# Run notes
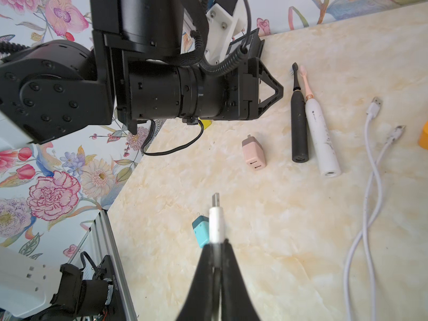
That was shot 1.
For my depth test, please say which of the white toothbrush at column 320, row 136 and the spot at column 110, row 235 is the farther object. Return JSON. {"estimate": "spot at column 110, row 235"}
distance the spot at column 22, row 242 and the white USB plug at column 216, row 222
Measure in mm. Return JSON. {"estimate_mm": 809}
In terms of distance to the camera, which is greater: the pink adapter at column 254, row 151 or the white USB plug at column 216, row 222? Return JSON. {"estimate": "pink adapter"}
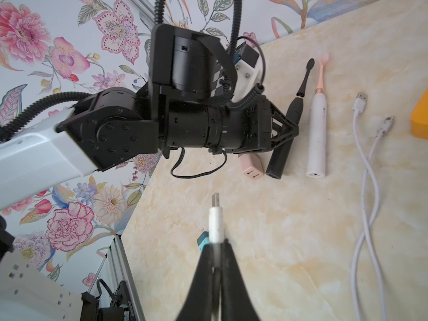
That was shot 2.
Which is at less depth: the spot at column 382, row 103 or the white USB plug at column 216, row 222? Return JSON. {"estimate": "white USB plug at column 216, row 222"}
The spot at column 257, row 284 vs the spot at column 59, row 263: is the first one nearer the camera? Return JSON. {"estimate": true}
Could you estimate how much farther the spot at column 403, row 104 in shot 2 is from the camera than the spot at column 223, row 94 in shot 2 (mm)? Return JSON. {"estimate_mm": 45}
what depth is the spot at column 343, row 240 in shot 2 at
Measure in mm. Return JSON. {"estimate_mm": 216}
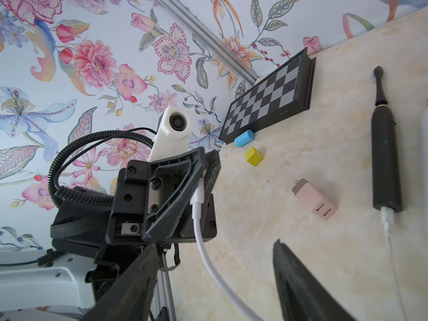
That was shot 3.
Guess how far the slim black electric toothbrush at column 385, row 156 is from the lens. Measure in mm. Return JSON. {"estimate_mm": 212}
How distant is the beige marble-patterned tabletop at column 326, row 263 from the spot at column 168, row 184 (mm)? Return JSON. {"estimate_mm": 226}
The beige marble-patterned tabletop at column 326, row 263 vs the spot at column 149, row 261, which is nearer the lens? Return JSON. {"estimate": "spot at column 149, row 261"}
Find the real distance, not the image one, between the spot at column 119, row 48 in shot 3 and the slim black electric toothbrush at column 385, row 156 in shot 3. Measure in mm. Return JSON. {"estimate_mm": 707}
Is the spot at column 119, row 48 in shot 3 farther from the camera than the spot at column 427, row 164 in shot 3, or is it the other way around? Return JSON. {"estimate": "spot at column 119, row 48 in shot 3"}
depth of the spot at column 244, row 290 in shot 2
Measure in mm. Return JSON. {"estimate_mm": 67}
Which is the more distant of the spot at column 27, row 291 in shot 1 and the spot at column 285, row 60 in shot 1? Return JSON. {"estimate": "spot at column 285, row 60 in shot 1"}
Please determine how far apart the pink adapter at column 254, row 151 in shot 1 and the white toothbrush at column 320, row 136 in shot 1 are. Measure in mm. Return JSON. {"estimate_mm": 101}
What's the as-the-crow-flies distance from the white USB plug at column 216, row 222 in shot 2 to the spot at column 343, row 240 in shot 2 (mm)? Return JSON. {"estimate_mm": 210}
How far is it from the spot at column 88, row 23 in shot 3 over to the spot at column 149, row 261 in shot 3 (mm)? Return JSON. {"estimate_mm": 711}
